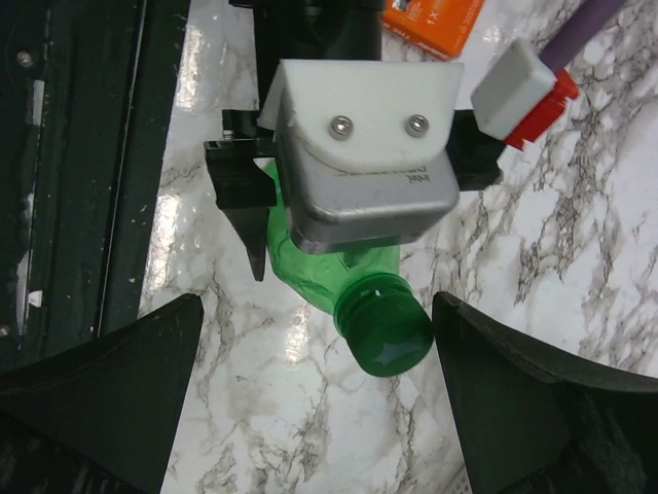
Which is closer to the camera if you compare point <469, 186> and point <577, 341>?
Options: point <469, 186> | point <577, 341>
point <469, 186>
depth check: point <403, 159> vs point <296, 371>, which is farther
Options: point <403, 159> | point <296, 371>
point <296, 371>
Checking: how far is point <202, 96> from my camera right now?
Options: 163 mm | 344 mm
344 mm
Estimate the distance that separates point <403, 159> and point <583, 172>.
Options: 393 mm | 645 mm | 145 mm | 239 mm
393 mm
